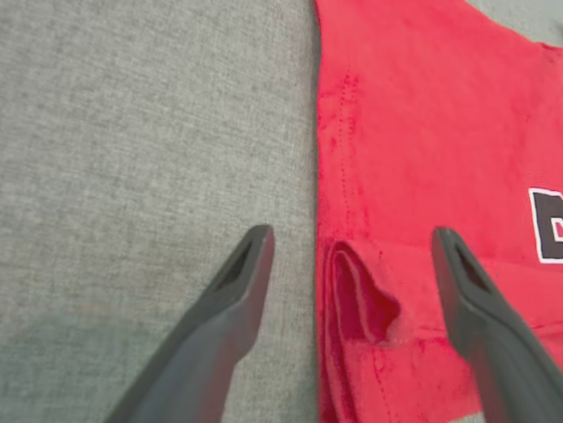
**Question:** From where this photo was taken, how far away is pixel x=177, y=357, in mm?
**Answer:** Approximately 72 mm.

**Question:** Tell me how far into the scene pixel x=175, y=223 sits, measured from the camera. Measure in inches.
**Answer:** Approximately 5.1 in.

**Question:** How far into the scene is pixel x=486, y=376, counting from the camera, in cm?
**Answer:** Approximately 6.6 cm.

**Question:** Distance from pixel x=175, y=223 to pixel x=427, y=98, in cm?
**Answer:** Approximately 13.6 cm.

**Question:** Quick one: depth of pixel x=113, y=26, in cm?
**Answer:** Approximately 13.6 cm.

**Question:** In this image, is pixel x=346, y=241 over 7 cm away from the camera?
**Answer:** Yes.

